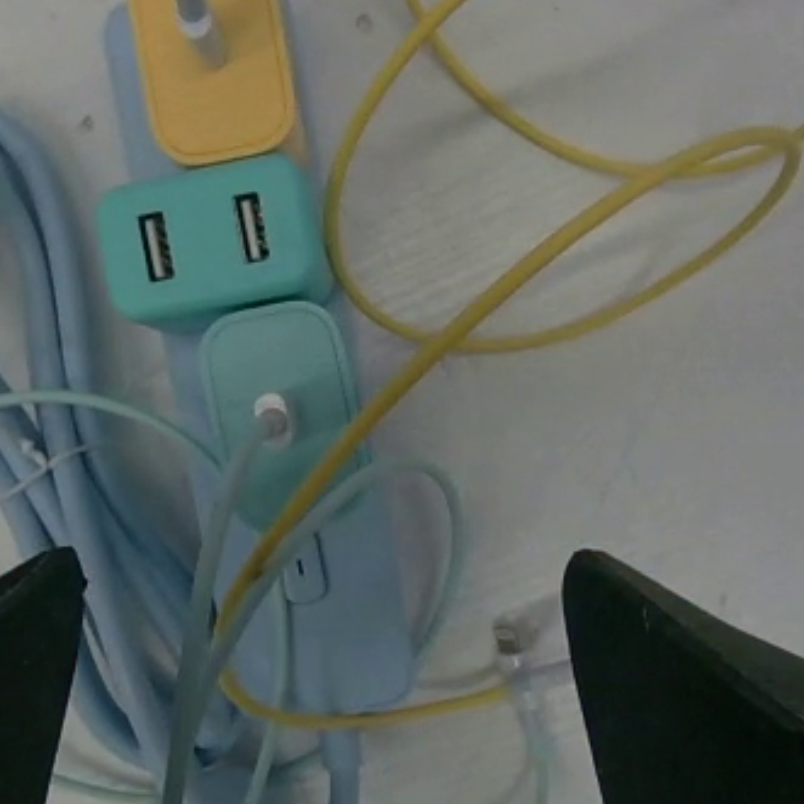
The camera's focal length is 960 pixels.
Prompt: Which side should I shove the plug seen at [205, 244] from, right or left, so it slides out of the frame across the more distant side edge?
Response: Left

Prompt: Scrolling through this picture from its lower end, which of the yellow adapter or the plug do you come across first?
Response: The plug

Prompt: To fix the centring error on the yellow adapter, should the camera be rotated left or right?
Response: Left

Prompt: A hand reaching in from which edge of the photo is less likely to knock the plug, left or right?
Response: Right

